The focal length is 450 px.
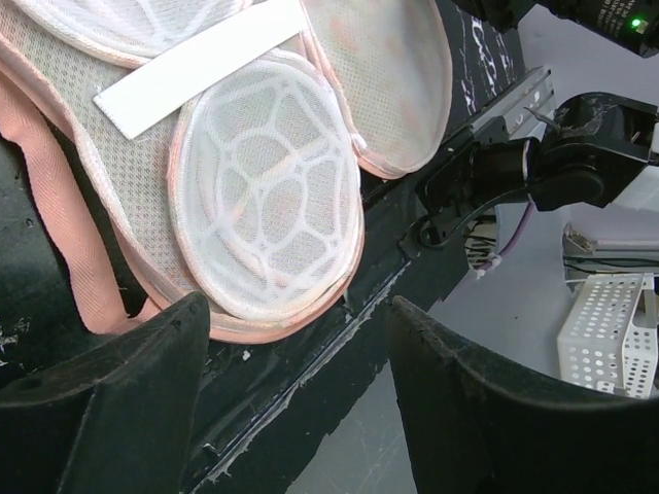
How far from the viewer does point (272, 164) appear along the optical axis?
0.240 meters

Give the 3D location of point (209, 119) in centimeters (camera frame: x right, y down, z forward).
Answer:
(-5.6, -5.9, 20.5)

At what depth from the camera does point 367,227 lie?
0.352m

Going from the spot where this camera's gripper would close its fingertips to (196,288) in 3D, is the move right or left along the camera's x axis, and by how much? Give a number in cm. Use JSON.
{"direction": "left", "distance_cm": 5.2}

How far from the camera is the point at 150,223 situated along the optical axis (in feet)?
0.630

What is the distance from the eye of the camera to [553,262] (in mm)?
677

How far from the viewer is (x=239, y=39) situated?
0.713 ft

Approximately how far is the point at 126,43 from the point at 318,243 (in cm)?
14.4

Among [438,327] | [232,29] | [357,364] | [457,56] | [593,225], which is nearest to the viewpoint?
[438,327]

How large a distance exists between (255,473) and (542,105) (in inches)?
24.00

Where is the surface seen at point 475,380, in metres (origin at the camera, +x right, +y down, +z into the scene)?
(0.026, 0.024, 0.080)

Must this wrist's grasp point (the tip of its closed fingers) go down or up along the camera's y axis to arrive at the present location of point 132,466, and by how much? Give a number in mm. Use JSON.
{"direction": "down", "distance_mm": 22}

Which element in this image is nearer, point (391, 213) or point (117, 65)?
point (117, 65)

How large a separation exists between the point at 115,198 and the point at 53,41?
0.212ft

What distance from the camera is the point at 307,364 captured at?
0.985 feet

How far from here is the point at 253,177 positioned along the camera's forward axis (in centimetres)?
23.0

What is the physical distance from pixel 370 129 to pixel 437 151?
108 millimetres

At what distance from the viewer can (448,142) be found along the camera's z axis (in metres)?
0.442

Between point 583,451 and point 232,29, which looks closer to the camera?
point 583,451

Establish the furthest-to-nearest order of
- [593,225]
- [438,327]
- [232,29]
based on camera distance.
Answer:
[593,225] > [232,29] > [438,327]

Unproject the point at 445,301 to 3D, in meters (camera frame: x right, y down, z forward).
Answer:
(0.111, 0.052, 0.436)

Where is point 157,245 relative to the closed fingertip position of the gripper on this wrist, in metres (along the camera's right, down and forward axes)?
(-0.065, -0.020, 0.043)

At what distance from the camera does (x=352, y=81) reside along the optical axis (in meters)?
0.332

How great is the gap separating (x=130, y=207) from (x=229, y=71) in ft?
0.268

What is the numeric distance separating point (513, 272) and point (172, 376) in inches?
20.72

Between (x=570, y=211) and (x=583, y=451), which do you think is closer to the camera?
(x=583, y=451)

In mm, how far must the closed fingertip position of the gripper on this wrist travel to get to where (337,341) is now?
181
